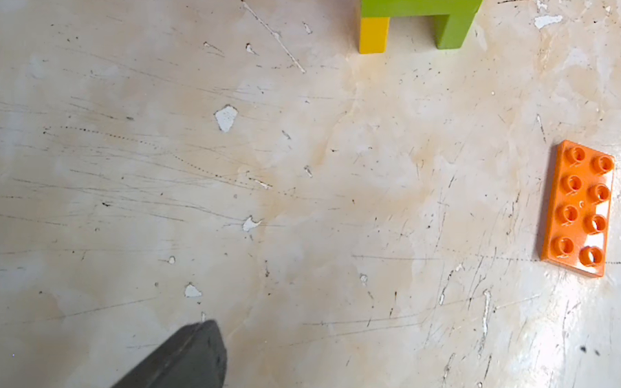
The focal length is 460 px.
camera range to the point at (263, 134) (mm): 260
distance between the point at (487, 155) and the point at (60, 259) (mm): 212
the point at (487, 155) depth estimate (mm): 248
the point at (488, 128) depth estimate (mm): 250
